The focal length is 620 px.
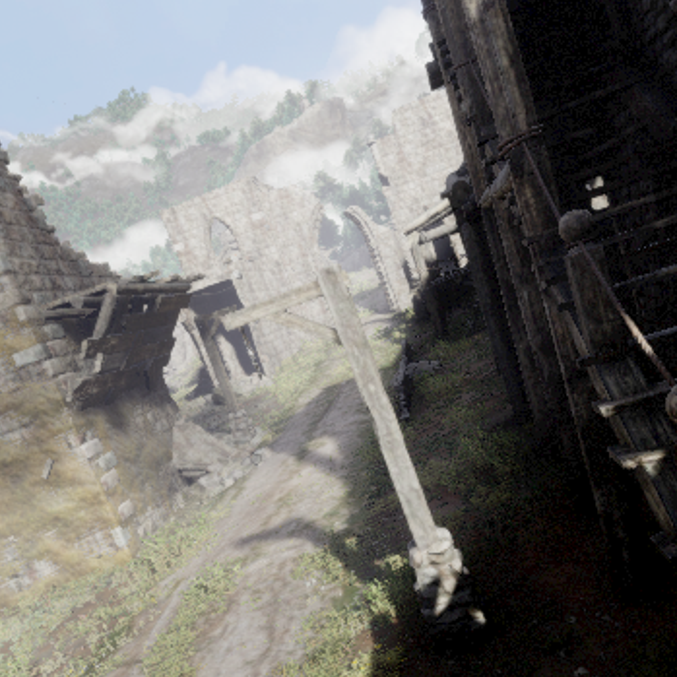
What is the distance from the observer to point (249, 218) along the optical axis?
3808 centimetres

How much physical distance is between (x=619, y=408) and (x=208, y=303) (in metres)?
33.9

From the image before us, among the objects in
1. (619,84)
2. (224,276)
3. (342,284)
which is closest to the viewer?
(342,284)

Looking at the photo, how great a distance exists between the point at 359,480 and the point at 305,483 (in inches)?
66.0

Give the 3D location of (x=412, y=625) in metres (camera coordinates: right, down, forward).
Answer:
(1.01, 3.89, 8.07)

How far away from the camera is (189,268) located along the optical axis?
39.1 meters

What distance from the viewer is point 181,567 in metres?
13.1

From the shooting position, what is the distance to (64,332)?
15.9 m

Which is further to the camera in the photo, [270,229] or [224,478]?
[270,229]

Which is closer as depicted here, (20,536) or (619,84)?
(619,84)

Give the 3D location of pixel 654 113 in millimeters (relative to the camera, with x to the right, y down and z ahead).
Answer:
(3650, -2560, 7090)

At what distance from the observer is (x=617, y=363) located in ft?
16.7

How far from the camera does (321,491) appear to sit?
14.3 metres

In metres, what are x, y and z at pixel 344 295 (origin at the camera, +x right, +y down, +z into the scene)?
(0.09, -0.47, 7.25)

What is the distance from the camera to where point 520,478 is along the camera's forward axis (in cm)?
1116

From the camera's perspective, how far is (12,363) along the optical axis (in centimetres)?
1464

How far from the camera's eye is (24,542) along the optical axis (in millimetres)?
15004

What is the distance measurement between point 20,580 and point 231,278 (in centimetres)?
2072

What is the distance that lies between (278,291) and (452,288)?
10641 millimetres

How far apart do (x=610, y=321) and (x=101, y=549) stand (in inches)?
536

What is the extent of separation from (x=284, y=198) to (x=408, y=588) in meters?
32.2

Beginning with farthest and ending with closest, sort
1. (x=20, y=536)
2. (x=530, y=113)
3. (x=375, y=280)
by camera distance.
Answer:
(x=375, y=280) → (x=20, y=536) → (x=530, y=113)

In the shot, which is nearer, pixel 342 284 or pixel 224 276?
pixel 342 284
